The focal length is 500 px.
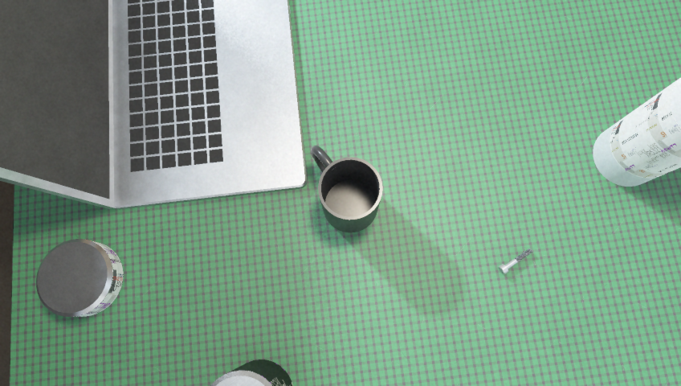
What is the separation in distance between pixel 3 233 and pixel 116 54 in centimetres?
30.6

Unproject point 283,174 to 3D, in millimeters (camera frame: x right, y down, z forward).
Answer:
(-67, -22, 592)

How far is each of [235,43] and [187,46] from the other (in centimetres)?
6.1

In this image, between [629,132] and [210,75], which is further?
[210,75]

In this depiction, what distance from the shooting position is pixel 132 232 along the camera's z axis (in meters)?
0.591

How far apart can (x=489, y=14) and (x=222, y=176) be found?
15.69 inches

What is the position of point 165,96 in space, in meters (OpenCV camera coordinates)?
(-0.216, -0.119, 0.616)

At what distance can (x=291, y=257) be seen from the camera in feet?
1.906

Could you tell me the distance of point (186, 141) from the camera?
1.976 feet

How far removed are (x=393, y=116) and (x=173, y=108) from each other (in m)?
0.272

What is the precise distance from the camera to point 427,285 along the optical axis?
1.873 feet

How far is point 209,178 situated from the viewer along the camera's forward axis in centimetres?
59.2

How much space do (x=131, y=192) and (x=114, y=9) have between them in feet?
0.814

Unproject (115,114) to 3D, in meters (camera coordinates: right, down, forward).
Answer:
(-0.277, -0.096, 0.613)

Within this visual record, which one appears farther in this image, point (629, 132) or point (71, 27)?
point (71, 27)

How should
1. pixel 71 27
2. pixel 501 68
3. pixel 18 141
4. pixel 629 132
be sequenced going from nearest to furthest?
1. pixel 18 141
2. pixel 629 132
3. pixel 71 27
4. pixel 501 68

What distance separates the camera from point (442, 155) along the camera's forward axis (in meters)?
0.605

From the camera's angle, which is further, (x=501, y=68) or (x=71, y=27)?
(x=501, y=68)

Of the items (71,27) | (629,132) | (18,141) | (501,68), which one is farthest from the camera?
(501,68)

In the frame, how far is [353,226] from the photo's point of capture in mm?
542

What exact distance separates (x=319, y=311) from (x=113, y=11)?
0.464 metres

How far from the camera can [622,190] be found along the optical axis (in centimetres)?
59.1

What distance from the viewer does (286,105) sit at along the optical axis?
24.06 inches
